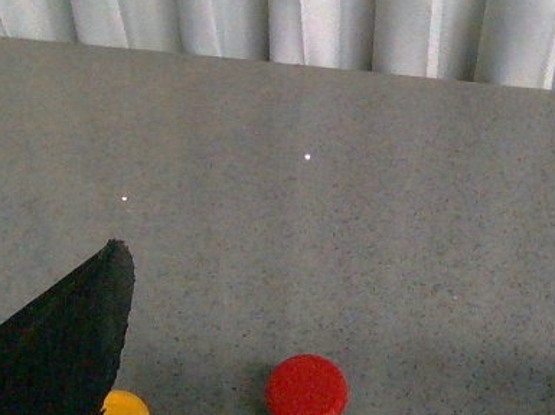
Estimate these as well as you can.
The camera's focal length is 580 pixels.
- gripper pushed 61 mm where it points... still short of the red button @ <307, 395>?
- Yep
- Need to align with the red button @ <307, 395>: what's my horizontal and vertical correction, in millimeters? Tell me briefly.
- Approximately 10 mm left and 163 mm down.
